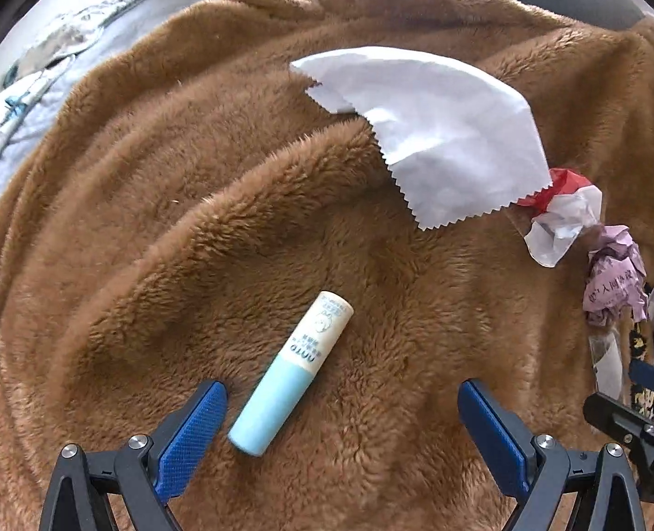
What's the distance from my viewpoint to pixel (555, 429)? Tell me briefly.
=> The estimated depth of pixel (555, 429) from the camera is 10.4 centimetres.
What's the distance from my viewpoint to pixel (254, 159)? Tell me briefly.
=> Pixel (254, 159) has a depth from the camera of 12.9 centimetres.
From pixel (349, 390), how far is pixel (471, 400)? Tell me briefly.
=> Pixel (349, 390) and pixel (471, 400) sit about 4.9 centimetres from each other.
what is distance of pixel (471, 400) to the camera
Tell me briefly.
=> From the viewpoint of this photo, pixel (471, 400) is 8.8 centimetres away.
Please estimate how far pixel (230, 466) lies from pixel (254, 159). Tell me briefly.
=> The distance from pixel (230, 466) to pixel (254, 159) is 13.8 centimetres.
